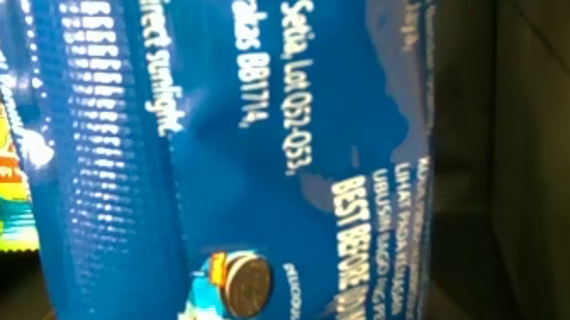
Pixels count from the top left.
Out of pixel (5, 308) and pixel (158, 36), the one further from the camera is pixel (5, 308).
Pixel (158, 36) and pixel (202, 220) are 20 millimetres apart.
Along the camera's viewing axis, the glossy blue packet at pixel (219, 55) is 53 millimetres out.
In camera coordinates, pixel (56, 212) has a depth of 60 millimetres.
The range from the camera to pixel (402, 124) is 61 millimetres.
The camera sees pixel (367, 12) at a depth of 56 millimetres.
